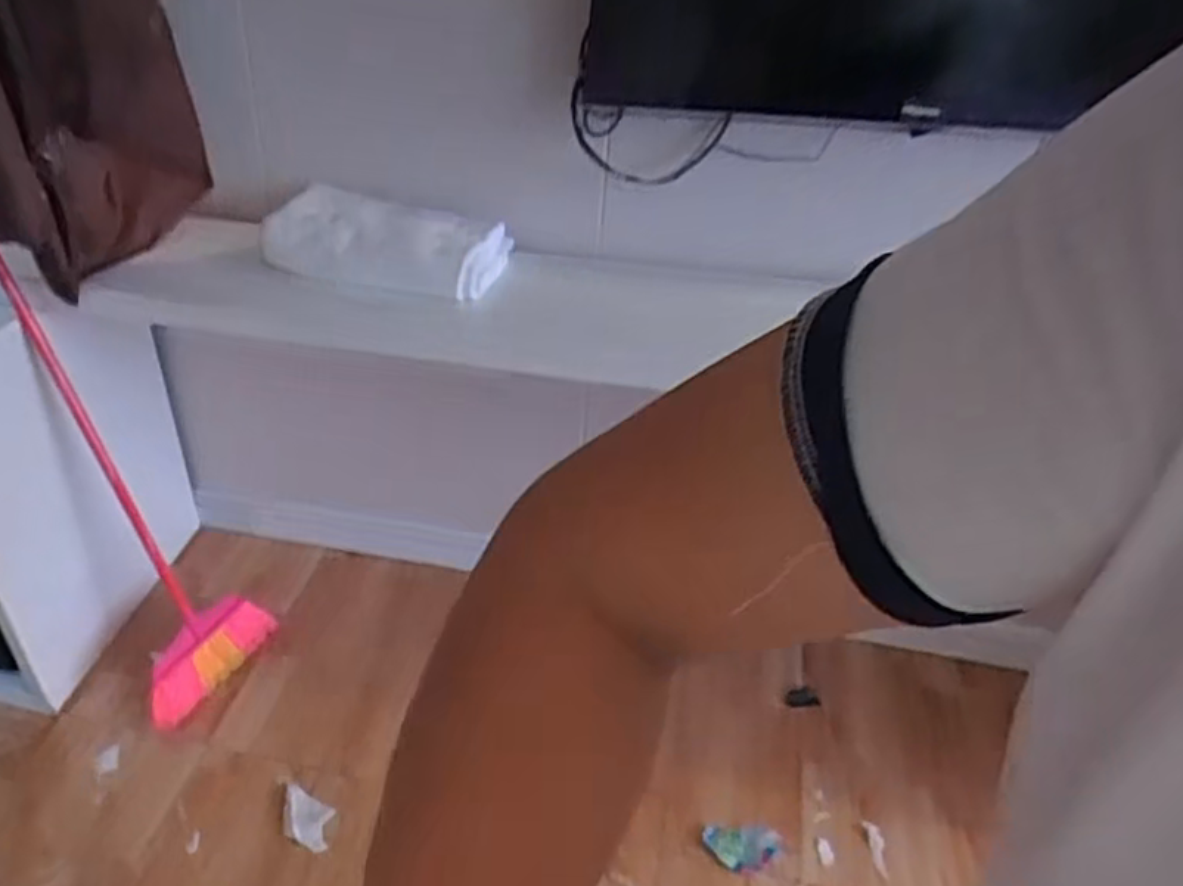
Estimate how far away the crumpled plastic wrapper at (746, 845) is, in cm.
151.4
